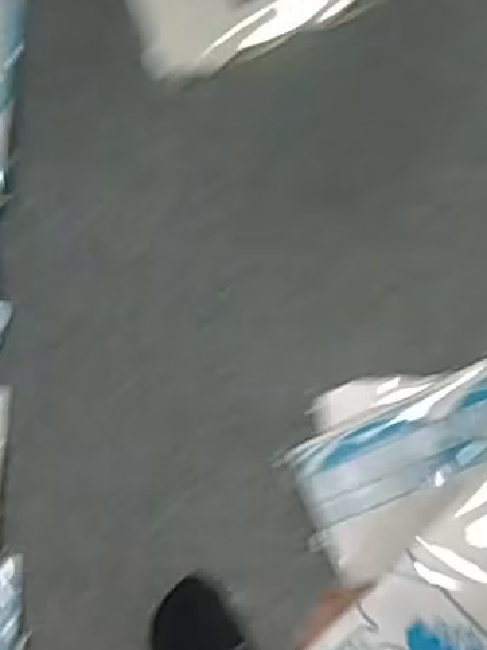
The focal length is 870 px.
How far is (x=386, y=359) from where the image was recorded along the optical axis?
90.1cm

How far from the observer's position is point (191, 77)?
0.891 metres

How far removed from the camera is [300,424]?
93.1 centimetres

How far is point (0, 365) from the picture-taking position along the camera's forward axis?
94.3 cm

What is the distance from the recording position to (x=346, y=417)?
86.2cm

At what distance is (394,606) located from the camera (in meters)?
0.334

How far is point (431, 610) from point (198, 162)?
655 millimetres

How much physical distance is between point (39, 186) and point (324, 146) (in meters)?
0.303

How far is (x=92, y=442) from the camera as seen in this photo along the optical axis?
954 millimetres

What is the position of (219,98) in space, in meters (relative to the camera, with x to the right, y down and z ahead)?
(-0.024, -0.235, 0.893)

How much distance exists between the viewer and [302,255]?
916 mm

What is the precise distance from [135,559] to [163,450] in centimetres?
12.4

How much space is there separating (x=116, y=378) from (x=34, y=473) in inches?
5.20

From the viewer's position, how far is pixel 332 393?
87.8cm

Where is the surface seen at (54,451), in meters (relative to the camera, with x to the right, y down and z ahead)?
(-0.202, 0.135, 0.951)

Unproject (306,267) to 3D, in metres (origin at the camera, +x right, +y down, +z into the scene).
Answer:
(0.067, -0.062, 0.917)

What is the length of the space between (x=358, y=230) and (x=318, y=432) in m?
0.213

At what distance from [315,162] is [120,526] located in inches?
17.59
